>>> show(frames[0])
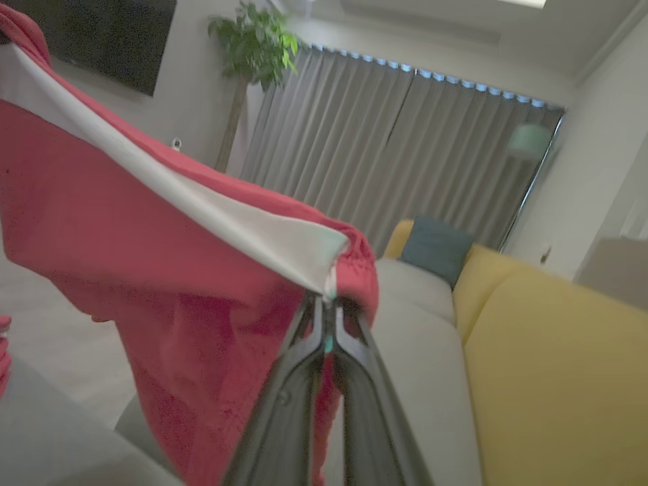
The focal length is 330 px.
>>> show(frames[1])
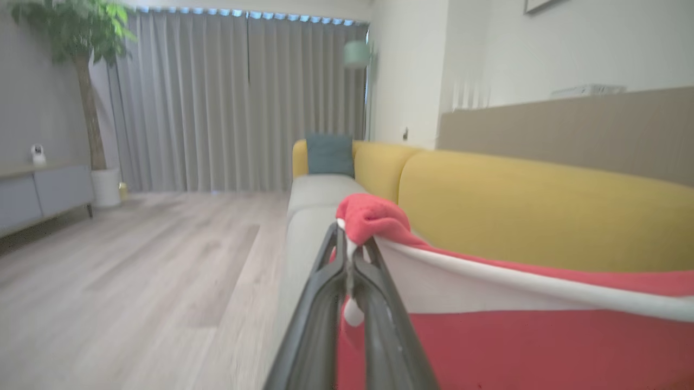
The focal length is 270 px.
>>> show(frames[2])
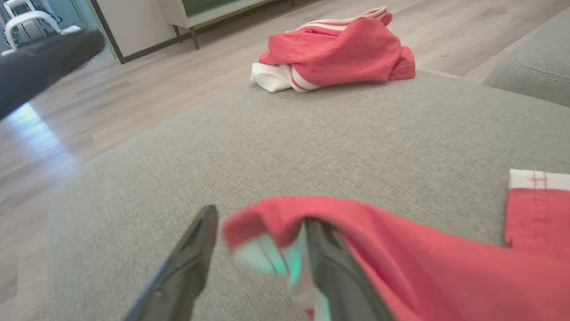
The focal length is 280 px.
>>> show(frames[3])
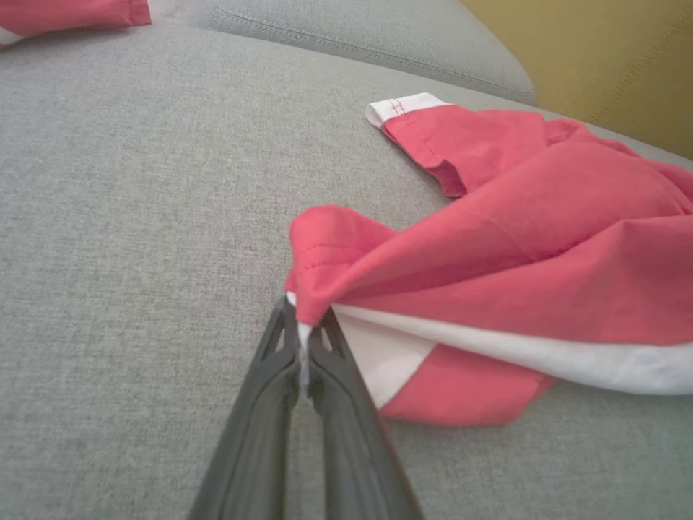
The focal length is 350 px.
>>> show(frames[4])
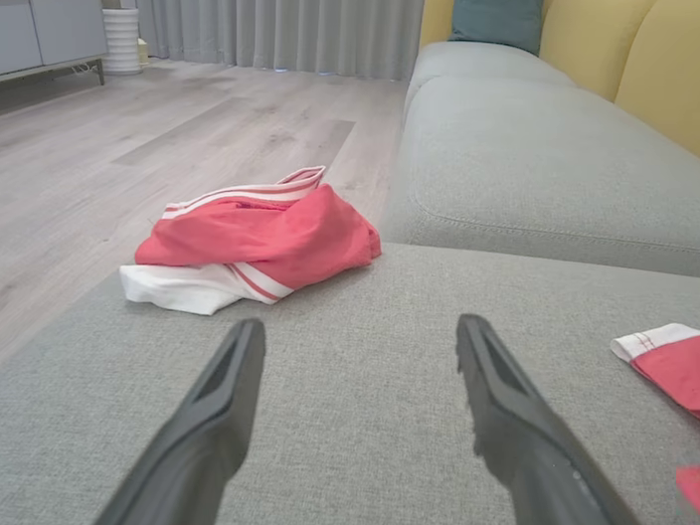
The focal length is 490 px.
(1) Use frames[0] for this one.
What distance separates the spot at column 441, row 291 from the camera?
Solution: 6.4 ft.
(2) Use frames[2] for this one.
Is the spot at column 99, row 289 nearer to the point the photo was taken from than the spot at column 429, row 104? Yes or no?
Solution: Yes.
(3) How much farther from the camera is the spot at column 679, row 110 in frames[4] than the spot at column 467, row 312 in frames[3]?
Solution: 3.2 ft.
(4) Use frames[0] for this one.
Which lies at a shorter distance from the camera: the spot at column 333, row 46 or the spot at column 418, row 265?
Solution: The spot at column 418, row 265.
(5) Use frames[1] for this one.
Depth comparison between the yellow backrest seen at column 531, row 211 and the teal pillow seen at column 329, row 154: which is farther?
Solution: The teal pillow.
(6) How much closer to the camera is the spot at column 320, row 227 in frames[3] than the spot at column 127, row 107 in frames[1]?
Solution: 9.5 ft.
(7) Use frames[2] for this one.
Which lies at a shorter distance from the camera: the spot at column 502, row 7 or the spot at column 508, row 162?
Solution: The spot at column 508, row 162.
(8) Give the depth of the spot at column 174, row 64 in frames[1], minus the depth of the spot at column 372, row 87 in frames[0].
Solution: -2.2 ft.
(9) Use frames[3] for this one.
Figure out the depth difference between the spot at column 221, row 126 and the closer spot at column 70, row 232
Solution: 0.2 ft.
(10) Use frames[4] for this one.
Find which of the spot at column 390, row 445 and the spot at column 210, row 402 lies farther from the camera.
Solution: The spot at column 390, row 445.
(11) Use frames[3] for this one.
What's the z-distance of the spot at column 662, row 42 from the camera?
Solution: 1.7 ft.
